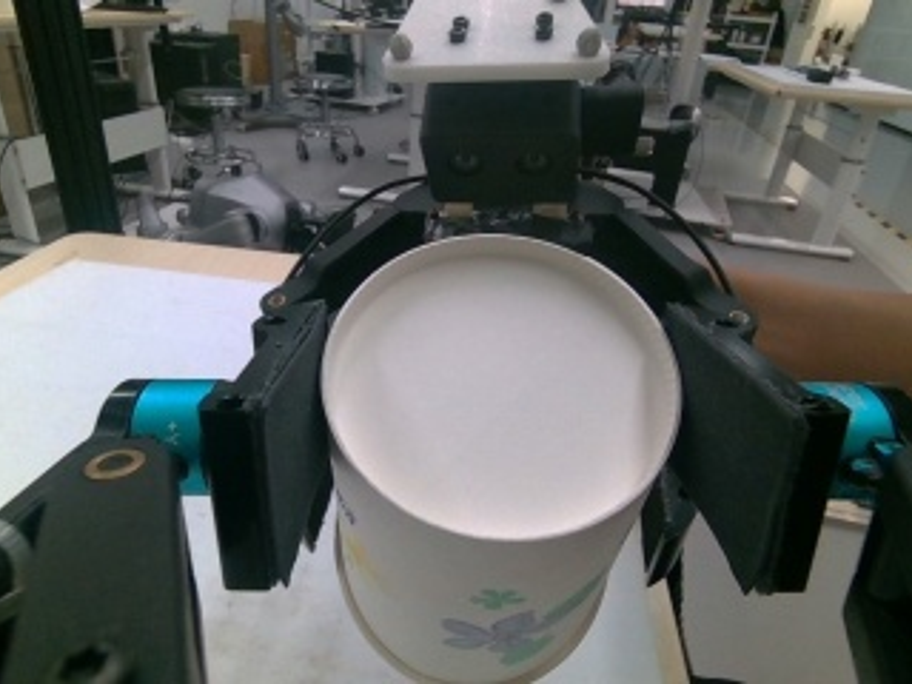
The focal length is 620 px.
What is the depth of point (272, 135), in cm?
390.9
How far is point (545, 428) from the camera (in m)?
0.088
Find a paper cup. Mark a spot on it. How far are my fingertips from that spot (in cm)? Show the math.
Where the fingertips would meet: pixel (495, 376), depth: about 11.2 cm
Paper cup: pixel (503, 394), depth: about 9.0 cm
Forward = object depth - fingertip depth = 9.0 - 11.2 = -2.2 cm
Right of the fingertips: about -0.1 cm
Down from the fingertips: about 0.1 cm
Distance = sqrt(forward^2 + right^2 + down^2) = sqrt((-2.2)^2 + (-0.1)^2 + 0.1^2) = 2.2 cm
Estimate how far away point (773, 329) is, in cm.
29.1
